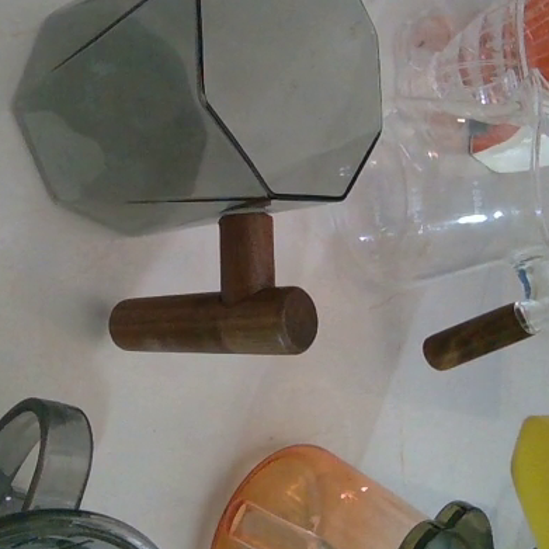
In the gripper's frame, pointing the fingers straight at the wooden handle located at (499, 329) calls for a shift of 14 centimeters to the right and 10 centimeters down.
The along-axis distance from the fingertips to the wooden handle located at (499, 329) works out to 18 centimeters.
